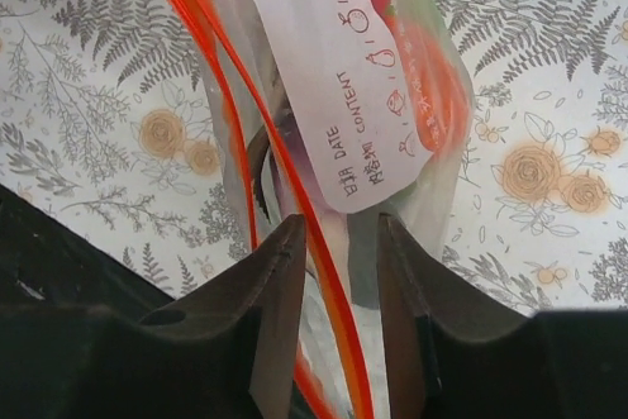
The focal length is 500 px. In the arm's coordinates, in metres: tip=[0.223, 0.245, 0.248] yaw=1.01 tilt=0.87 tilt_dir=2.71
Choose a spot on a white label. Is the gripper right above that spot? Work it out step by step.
White label: at (320, 43)
Spot straight below the gripper: (392, 183)
Error right in the image ≈ -0.006 m
Error up in the image ≈ 0.055 m
Image right, in the arm's axes = (cos(yaw), sin(yaw)) = (cos(1.01), sin(1.01)) = (0.532, 0.847)
Image up, in the arm's axes = (-sin(yaw), cos(yaw)) = (-0.847, 0.532)
Move = error right · image right + error up · image up = -0.006 · (0.532, 0.847) + 0.055 · (-0.847, 0.532) = (-0.050, 0.024) m
New position = tip + move = (0.223, 0.245) + (-0.050, 0.024) = (0.173, 0.269) m
Length of the move = √((-0.050)² + 0.024²) = 0.055 m
Lined up (within 0.02 m)? 0.055 ≥ 0.02, so no
